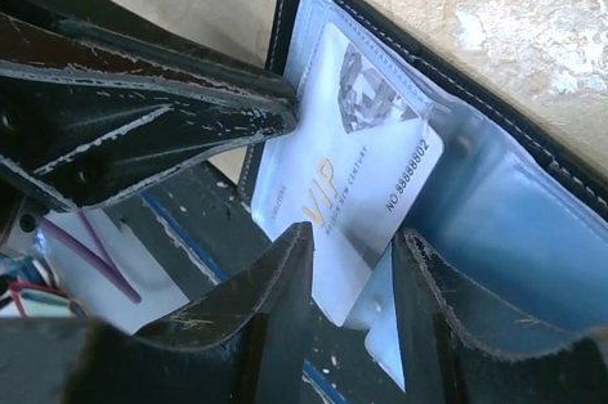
fingertips → the white VIP credit card at (348, 173)	2 centimetres
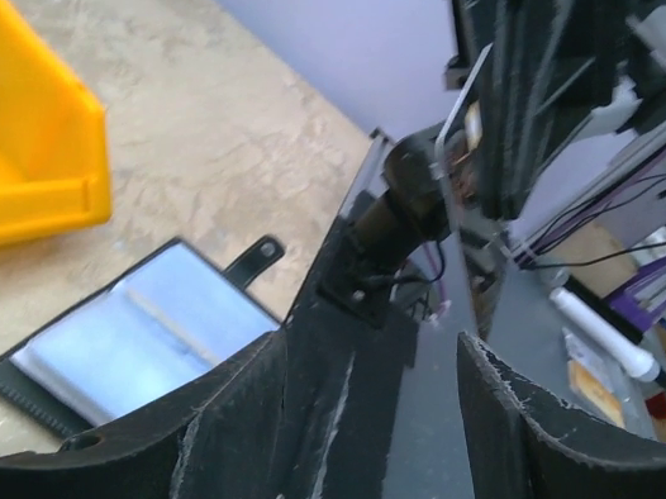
fingertips → the black card holder at (4, 379)	20 centimetres
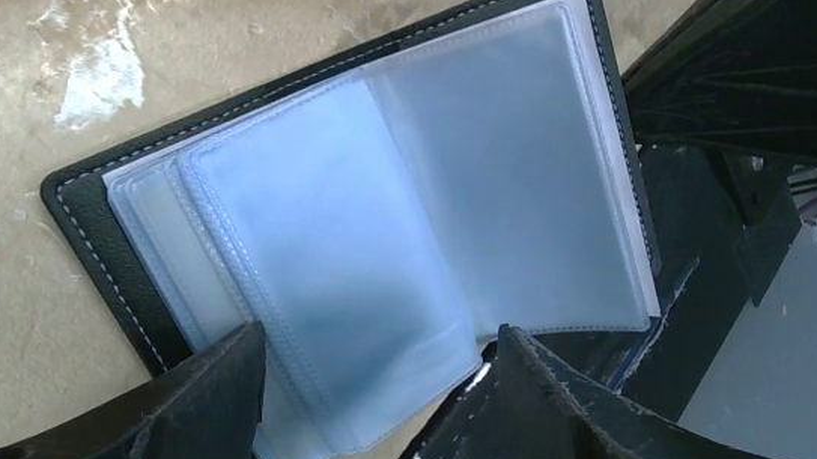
fingertips → the black card holder at (72, 191)	8 centimetres
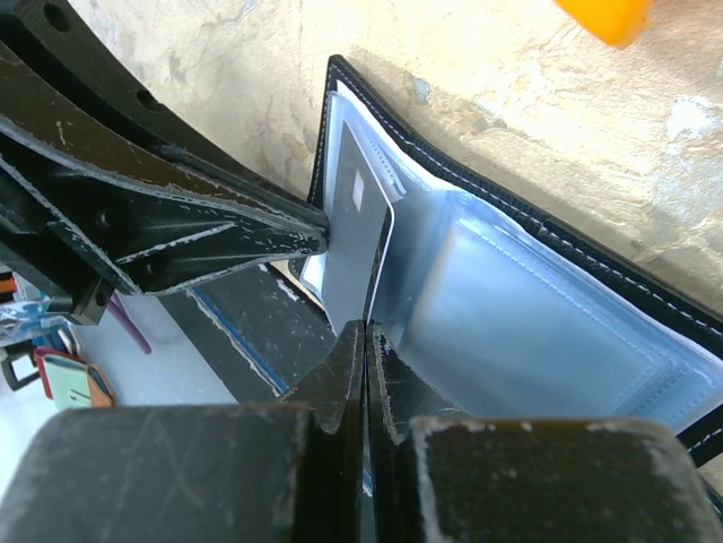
fingertips → the card holder at (659, 339)	8 centimetres
